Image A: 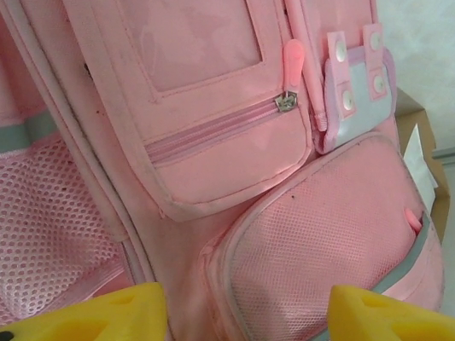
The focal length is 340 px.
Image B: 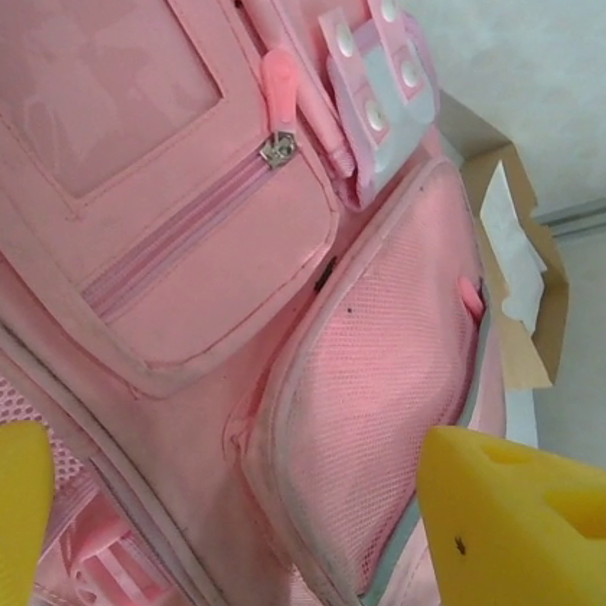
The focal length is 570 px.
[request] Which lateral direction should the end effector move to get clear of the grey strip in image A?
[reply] Right
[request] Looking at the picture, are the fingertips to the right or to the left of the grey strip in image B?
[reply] Left
